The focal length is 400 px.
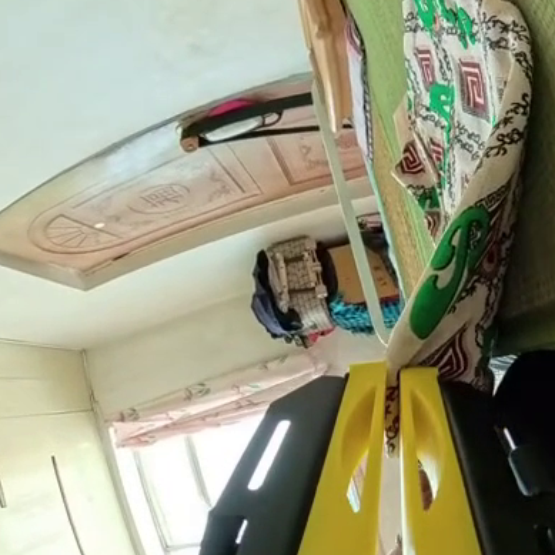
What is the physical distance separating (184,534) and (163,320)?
2120 millimetres

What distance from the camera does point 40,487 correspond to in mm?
2755

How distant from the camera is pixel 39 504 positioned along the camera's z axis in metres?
2.660

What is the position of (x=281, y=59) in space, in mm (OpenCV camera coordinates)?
(-23, -740, 1306)

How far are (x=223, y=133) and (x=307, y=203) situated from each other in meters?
0.932

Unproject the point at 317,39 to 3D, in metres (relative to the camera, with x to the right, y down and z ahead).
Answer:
(0.055, -0.518, 0.813)

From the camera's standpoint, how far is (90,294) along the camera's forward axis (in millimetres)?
2753

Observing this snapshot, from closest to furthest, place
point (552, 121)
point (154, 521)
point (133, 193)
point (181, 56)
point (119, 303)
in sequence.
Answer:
point (552, 121)
point (181, 56)
point (133, 193)
point (119, 303)
point (154, 521)

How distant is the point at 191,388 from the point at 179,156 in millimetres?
2208

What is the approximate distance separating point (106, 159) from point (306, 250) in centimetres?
133.3

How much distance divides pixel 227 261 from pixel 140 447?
6.666 ft

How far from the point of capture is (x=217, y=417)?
326.6 cm

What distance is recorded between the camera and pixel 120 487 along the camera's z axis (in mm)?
3528

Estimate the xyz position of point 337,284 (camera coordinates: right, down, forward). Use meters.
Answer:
(0.380, 0.043, 2.590)

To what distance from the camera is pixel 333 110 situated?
1.007 meters

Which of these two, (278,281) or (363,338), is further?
(363,338)

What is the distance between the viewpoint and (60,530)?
8.948 feet

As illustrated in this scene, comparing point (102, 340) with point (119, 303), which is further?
point (102, 340)

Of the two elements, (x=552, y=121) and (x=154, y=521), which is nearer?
(x=552, y=121)

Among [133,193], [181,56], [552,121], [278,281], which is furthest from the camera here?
[278,281]

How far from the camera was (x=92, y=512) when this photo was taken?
3.130 metres

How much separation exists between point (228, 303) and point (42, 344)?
172.2 centimetres

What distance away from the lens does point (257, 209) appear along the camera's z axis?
2437 millimetres
